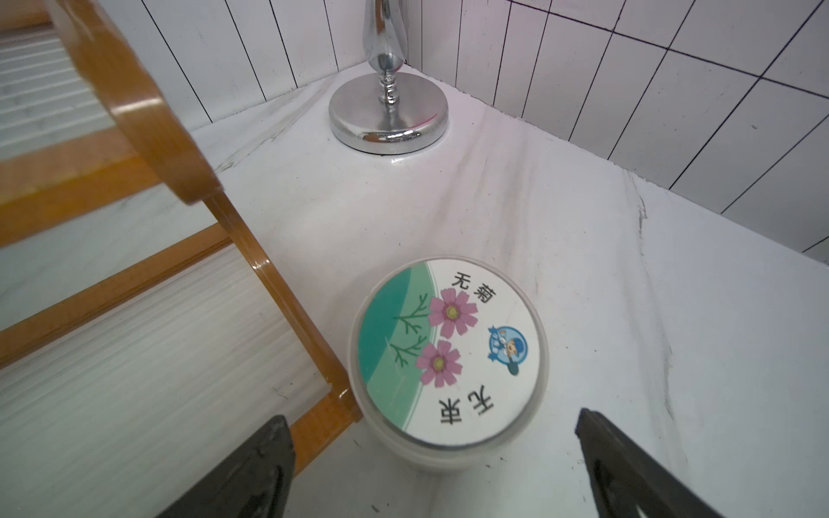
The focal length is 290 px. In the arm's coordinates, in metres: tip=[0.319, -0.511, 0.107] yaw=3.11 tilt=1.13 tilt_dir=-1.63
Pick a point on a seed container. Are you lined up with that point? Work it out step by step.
Seed container: at (450, 355)
Where the gripper would land if lowered straight down: (429, 425)
Error right in the image ≈ 0.008 m
Error up in the image ≈ 0.022 m
Image right, in the arm's axes = (cos(yaw), sin(yaw)) = (cos(3.11), sin(3.11)) = (-1.000, 0.032)
Image up, in the arm's axes = (-sin(yaw), cos(yaw)) = (-0.032, -1.000)
Move = error right · image right + error up · image up = 0.008 · (-1.000, 0.032) + 0.022 · (-0.032, -1.000) = (-0.009, -0.022) m
Goal = tip + move = (0.319, -0.511) + (-0.009, -0.022) = (0.310, -0.533) m
Distance to move = √((-0.009)² + (-0.022)²) = 0.024 m
Lined up (within 0.02 m)? 0.024 ≥ 0.02, so no
